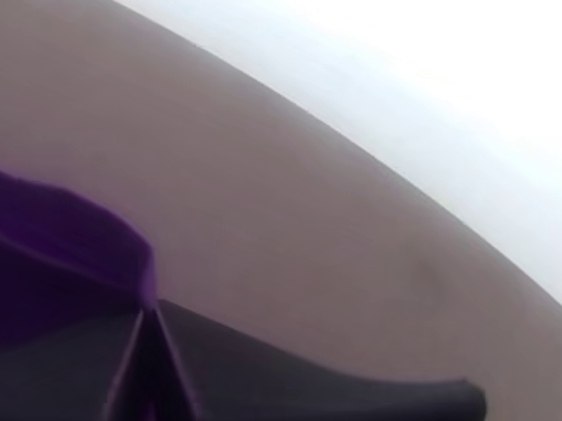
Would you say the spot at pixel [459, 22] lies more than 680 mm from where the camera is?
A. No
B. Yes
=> A.
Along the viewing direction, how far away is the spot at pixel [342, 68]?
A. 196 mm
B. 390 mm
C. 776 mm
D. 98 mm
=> B.
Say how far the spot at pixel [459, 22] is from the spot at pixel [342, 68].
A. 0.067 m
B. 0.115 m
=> B.
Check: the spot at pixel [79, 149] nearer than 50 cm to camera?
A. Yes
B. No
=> A.
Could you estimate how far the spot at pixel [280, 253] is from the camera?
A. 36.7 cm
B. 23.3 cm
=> B.
